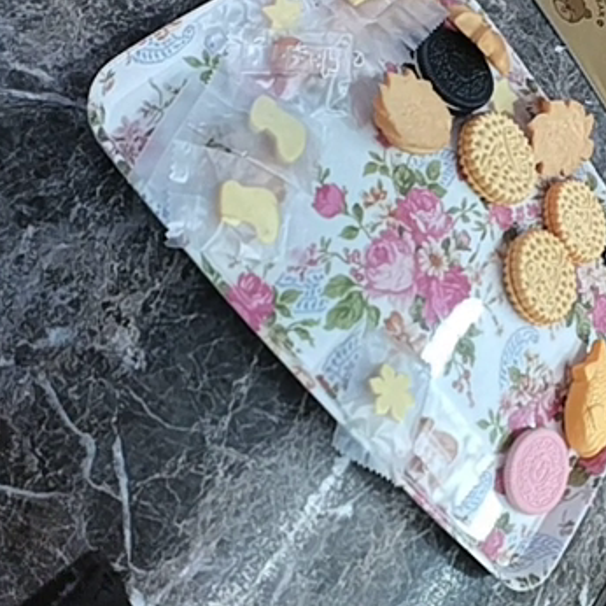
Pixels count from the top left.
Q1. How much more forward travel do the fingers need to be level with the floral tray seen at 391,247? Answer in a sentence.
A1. The gripper's remaining advance to be level with the floral tray seen at 391,247 is 18 cm.

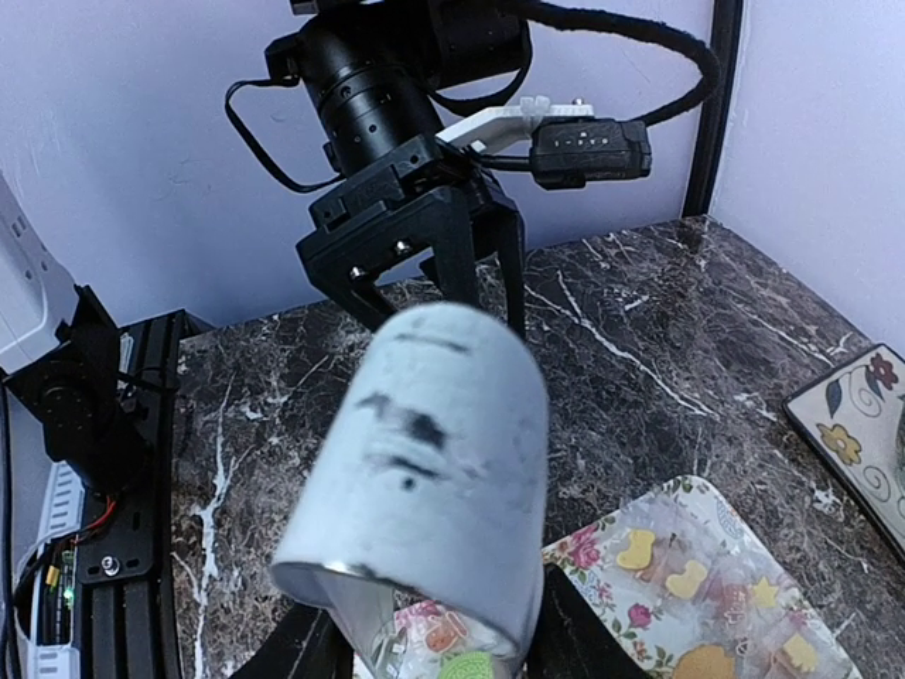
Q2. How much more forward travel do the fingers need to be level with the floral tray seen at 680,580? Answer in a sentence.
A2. The gripper's remaining advance to be level with the floral tray seen at 680,580 is 10 cm.

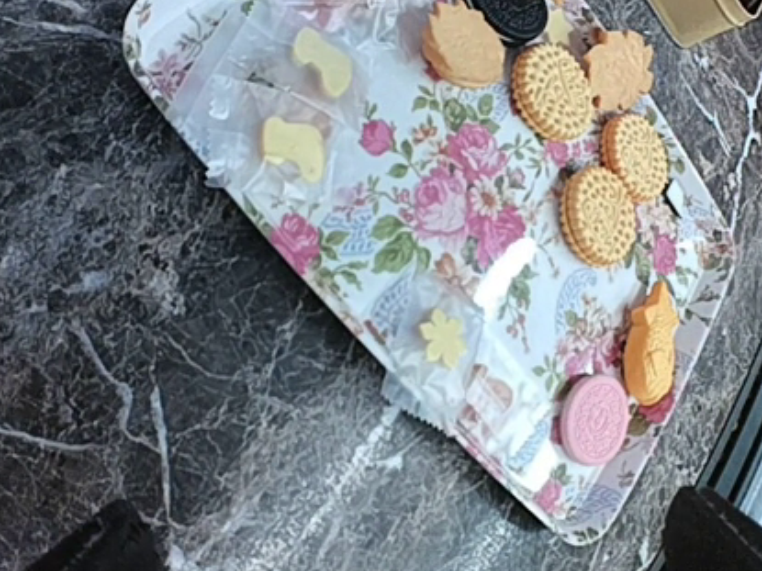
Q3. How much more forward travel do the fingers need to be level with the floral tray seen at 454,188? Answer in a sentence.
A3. The gripper's remaining advance to be level with the floral tray seen at 454,188 is 18 cm.

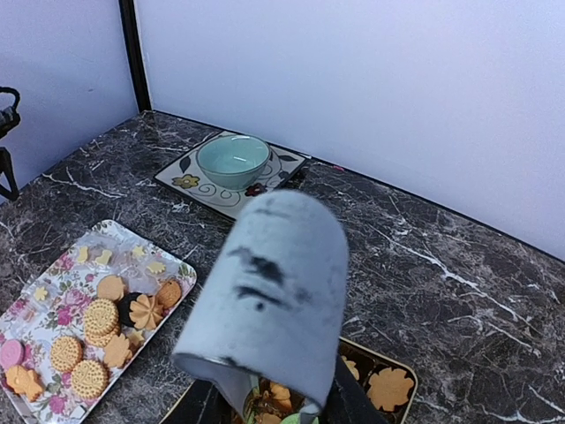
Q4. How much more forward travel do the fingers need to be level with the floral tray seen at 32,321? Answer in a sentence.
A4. The gripper's remaining advance to be level with the floral tray seen at 32,321 is 15 cm.

